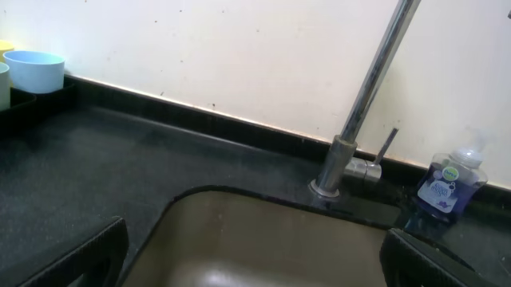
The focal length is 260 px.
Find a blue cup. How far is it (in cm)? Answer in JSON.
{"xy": [36, 72], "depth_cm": 40.9}
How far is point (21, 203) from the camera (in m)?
0.273
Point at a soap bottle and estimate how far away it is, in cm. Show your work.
Position in the image: (453, 179)
Endpoints: (427, 211), (483, 138)
Apparent size = sqrt((483 - 427)^2 + (211 - 138)^2) = 92 px
Physical size ≈ 14.9 cm
Depth = focal length * physical size / apparent size = 260 * 14.9 / 92 = 42.1 cm
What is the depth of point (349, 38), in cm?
42.3
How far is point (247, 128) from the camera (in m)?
0.485
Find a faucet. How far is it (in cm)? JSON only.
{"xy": [341, 164], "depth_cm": 39.7}
